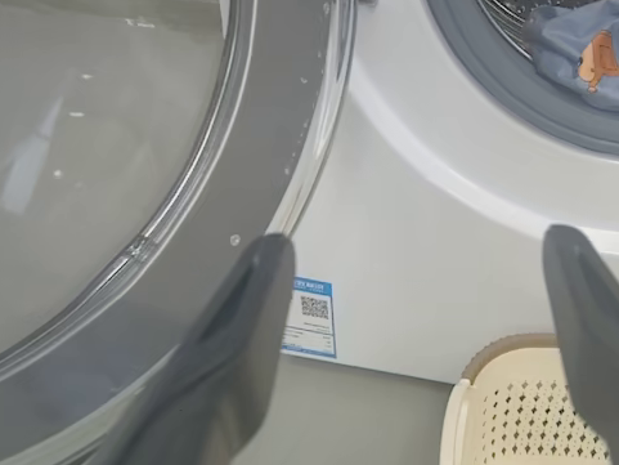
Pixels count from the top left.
depth of point <445, 343>	564 millimetres.
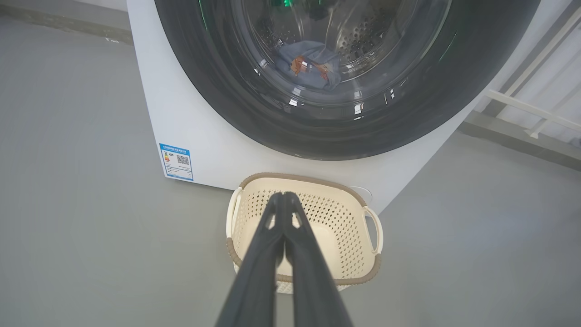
depth of point <395, 265>	512 millimetres.
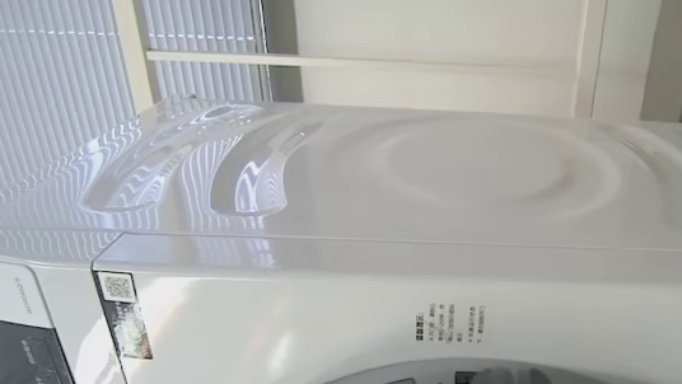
depth of point <32, 354>	463 millimetres.
